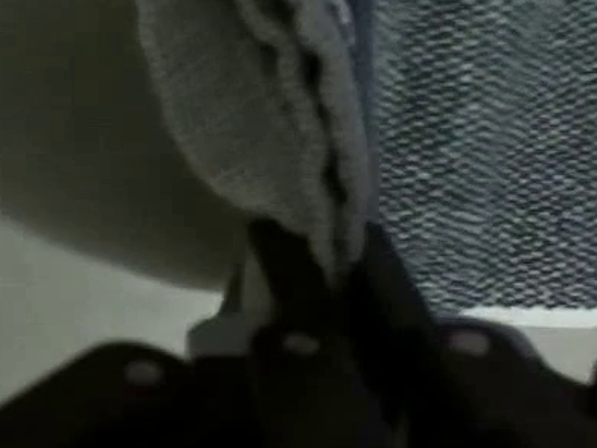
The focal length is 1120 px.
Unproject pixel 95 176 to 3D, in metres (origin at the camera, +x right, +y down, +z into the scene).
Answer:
(-0.058, -0.014, 0.315)

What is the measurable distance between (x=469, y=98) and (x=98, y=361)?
22.0 centimetres

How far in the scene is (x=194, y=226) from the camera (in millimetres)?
329

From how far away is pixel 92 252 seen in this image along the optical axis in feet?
1.059

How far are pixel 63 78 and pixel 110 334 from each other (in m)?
0.081

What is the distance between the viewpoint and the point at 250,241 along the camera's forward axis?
16.6 cm

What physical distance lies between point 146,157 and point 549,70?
115 millimetres

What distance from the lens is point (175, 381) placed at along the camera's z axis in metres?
0.121

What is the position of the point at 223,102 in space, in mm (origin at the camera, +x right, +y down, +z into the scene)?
(-10, -16, 151)

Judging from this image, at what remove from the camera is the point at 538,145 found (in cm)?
33.3

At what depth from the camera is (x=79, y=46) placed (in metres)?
0.300

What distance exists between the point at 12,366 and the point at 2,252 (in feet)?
0.123

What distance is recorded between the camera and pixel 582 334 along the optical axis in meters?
0.383

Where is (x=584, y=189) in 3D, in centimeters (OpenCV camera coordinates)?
(8.2, -1.0, 34.3)

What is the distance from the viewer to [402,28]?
1.018ft

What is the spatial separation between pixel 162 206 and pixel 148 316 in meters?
0.035

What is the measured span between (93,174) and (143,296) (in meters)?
0.042

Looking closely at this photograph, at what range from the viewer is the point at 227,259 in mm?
335
